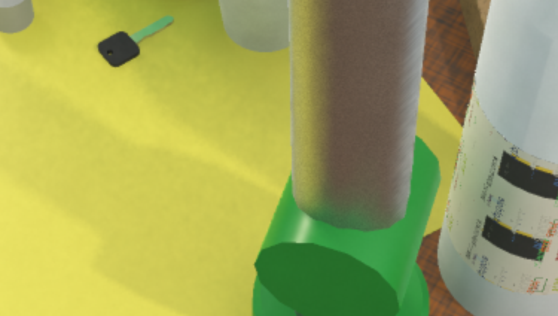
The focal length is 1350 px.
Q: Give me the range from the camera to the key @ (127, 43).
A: about 834 mm
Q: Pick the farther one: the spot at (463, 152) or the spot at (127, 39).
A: the spot at (127, 39)
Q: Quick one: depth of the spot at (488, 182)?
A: about 645 mm
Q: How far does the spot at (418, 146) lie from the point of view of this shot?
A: about 636 mm
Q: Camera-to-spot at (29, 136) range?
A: about 797 mm
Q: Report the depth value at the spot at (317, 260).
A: about 607 mm
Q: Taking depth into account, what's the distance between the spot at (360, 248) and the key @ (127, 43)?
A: about 291 mm
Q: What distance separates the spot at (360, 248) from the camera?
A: about 598 mm
